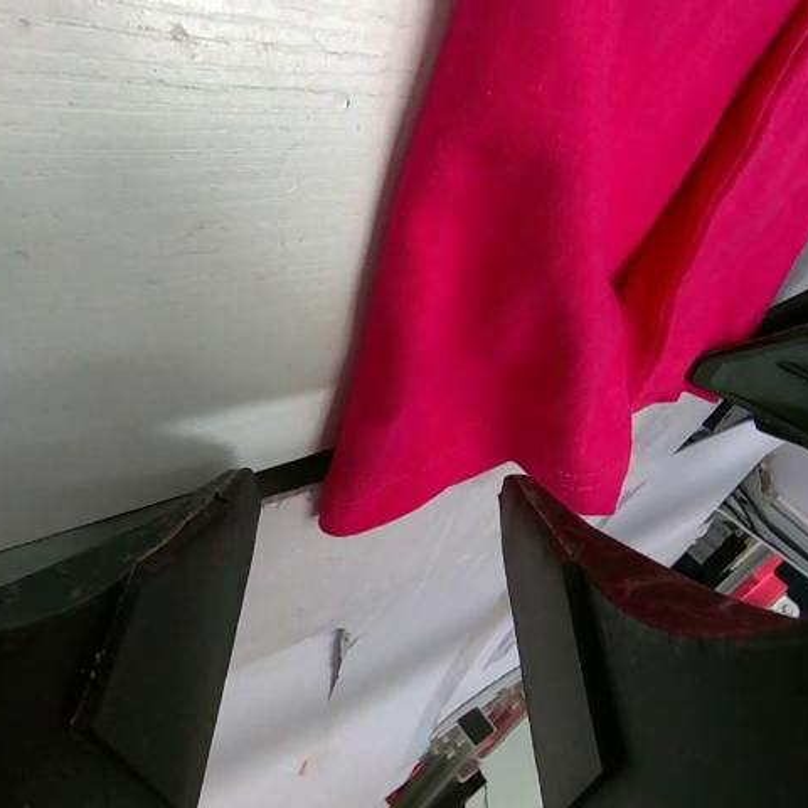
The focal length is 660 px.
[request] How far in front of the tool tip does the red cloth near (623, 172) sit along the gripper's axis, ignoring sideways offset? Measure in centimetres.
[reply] 6.3 centimetres in the pointing direction.
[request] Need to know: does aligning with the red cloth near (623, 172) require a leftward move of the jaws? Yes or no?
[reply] No
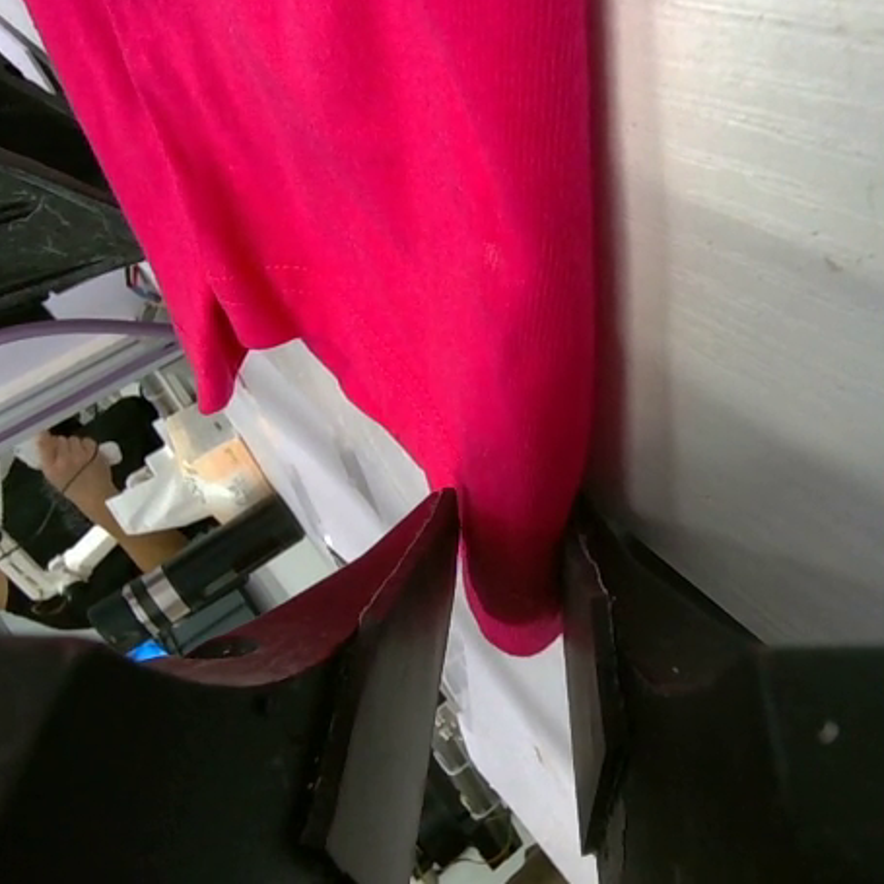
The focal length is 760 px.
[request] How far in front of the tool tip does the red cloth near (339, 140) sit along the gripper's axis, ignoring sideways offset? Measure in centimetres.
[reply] 2.4 centimetres in the pointing direction.
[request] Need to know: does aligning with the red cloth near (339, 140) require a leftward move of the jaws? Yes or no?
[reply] Yes
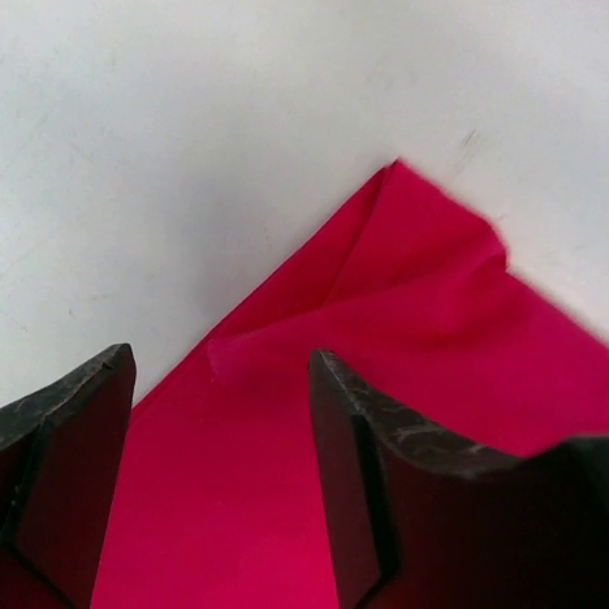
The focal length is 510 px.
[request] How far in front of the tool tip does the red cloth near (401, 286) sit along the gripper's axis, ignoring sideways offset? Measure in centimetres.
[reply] 4.4 centimetres in the pointing direction.
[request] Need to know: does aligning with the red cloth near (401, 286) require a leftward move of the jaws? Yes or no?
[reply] No
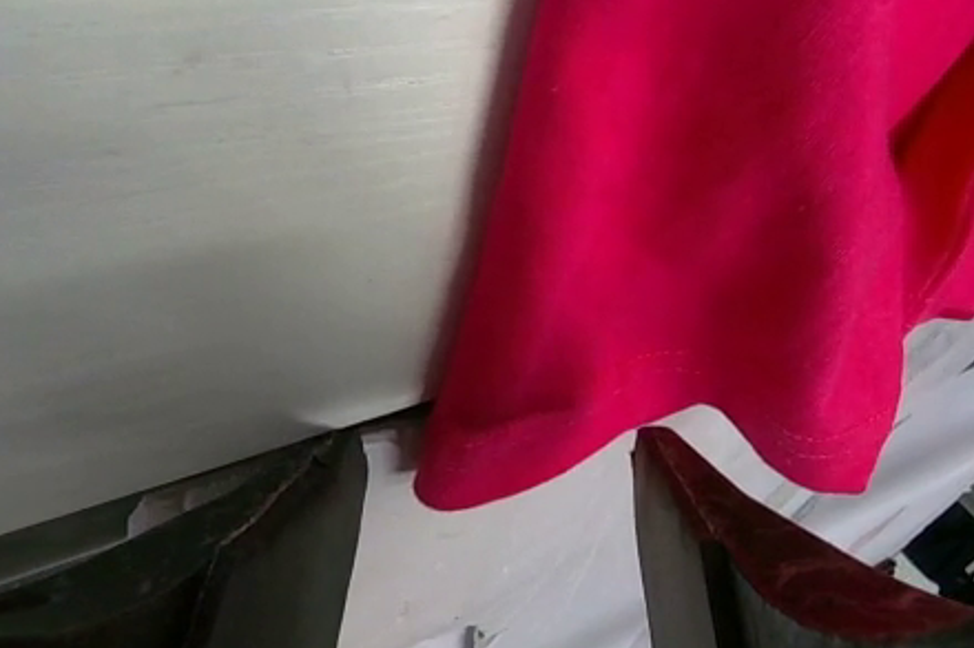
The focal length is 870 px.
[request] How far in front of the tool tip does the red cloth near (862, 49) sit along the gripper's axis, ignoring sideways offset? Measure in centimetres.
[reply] 0.9 centimetres in the pointing direction.
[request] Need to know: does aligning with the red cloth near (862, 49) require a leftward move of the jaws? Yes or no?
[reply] No
